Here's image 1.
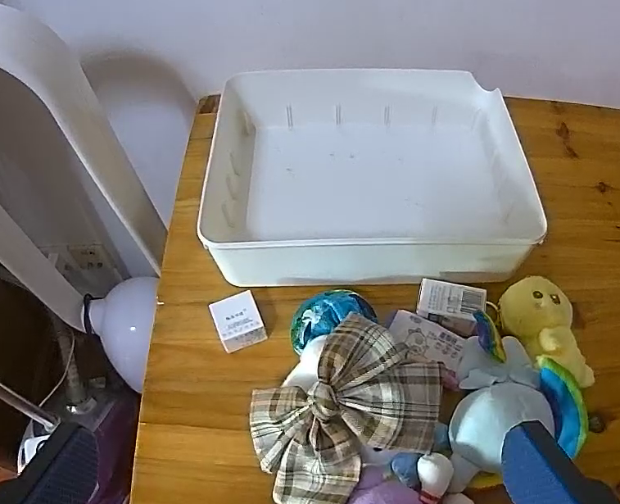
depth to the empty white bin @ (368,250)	16.1in.
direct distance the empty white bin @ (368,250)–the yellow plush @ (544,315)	6.3in.
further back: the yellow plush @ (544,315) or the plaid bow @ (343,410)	The yellow plush.
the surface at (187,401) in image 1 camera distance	16.3in.
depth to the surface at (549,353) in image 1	14.5in.
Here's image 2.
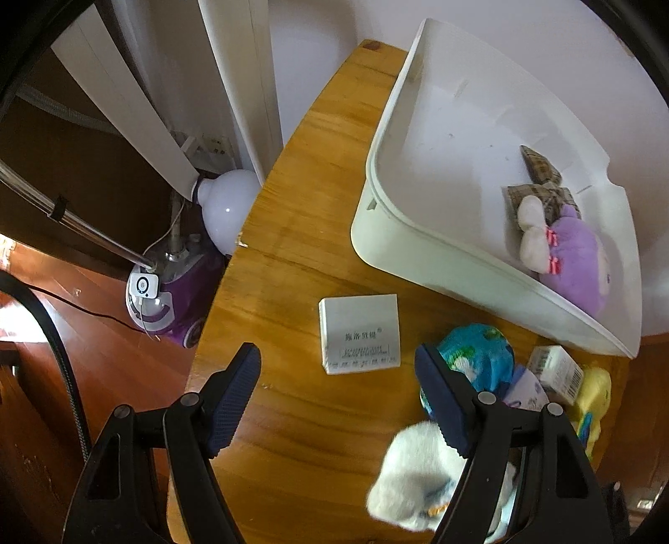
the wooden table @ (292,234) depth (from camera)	6.1in.
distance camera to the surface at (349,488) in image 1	12.5in.
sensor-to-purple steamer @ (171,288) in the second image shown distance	20.9in.
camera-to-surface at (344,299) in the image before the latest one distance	16.3in.
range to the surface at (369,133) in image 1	23.2in.
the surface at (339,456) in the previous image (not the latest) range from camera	12.6in.
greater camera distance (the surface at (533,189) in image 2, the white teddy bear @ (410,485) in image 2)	The surface at (533,189) in image 2.
